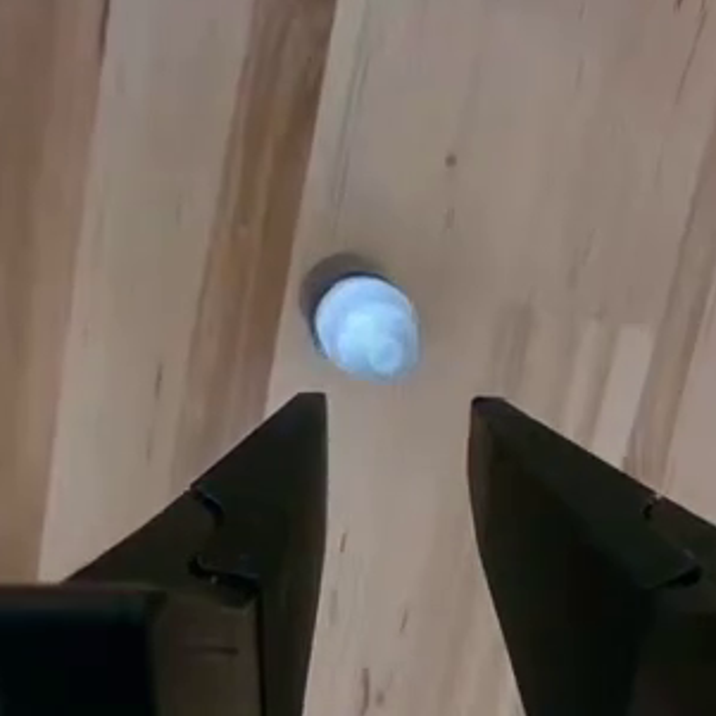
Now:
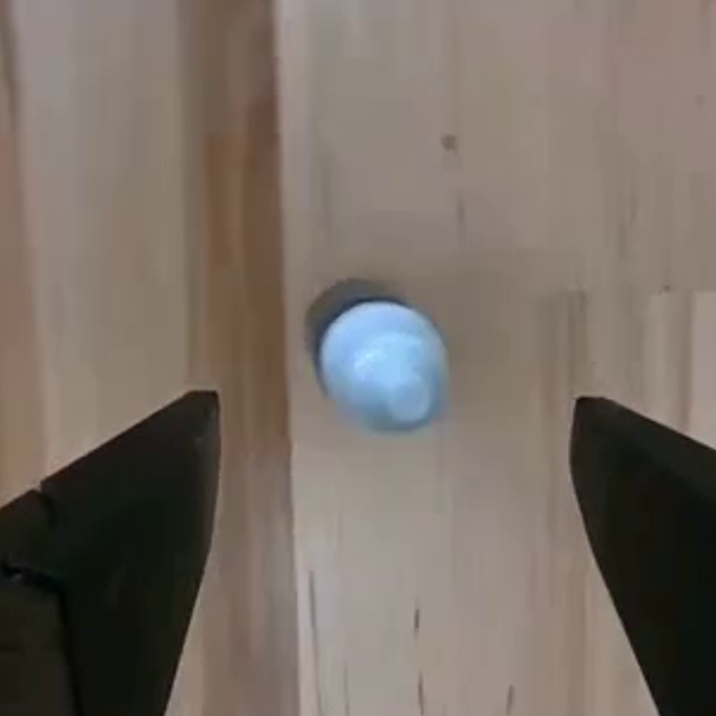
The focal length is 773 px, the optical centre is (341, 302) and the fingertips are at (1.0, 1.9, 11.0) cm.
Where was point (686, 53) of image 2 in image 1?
[655, 129]
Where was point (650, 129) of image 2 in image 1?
[614, 185]
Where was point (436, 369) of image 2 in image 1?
[409, 339]
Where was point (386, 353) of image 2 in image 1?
[374, 319]
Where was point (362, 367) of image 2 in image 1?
[353, 327]
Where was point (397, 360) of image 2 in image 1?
[382, 326]
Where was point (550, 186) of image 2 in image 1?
[525, 214]
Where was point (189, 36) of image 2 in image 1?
[257, 26]
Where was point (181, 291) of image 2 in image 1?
[207, 236]
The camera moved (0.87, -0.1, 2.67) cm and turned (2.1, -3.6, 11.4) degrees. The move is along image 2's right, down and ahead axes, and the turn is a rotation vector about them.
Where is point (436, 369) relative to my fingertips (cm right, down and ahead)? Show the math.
Match in image 1: (409, 339)
Lens distortion: small
Without the rotation = (409, 339) rotated by (-2.1, 3.6, -11.4) degrees = (467, 349)
Disparity in x = 467 - 436 = 31 px
Pixels from centre = 467 - 341 = 126 px
Depth = (focal length * move right - pixels from centre * move ahead) / disparity = (773 * 0.87 - 126 * 2.67) / 31 = (672.51 - 336.42) / 31 = 336.09 / 31 = 10.8 cm
Right of the camera = (x - centre x) * depth / focal length = (436 - 341) * 10.8 / 773 = 1.3 cm
Down from the camera = (y - centre y) * depth / focal length = (369 - 302) * 10.8 / 773 = 0.9 cm
Offset = (right, down, depth) - fingertips = (1.3, 0.9, 10.8) - (1.0, 1.9, 11.0) = (0.3, -1.0, -0.2) cm
Between the fingers? yes
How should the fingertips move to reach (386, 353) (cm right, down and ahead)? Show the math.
Match in image 1: (374, 319)
Lens distortion: small
Without the rotation = (374, 319) rotated by (-2.1, 3.6, -11.4) degrees = (428, 336)
Disparity in x = 428 - 386 = 42 px
Pixels from centre = 428 - 341 = 87 px
Depth = (focal length * move right - pixels from centre * move ahead) / disparity = (773 * 0.87 - 87 * 2.67) / 42 = (672.51 - 232.29) / 42 = 440.22 / 42 = 10.5 cm
Right of the camera = (x - centre x) * depth / focal length = (386 - 341) * 10.5 / 773 = 0.6 cm
Down from the camera = (y - centre y) * depth / focal length = (353 - 302) * 10.5 / 773 = 0.7 cm
Offset = (right, down, depth) - fingertips = (0.6, 0.7, 10.5) - (1.0, 1.9, 11.0) = (-0.4, -1.2, -0.5) cm
Between the fingers? maybe
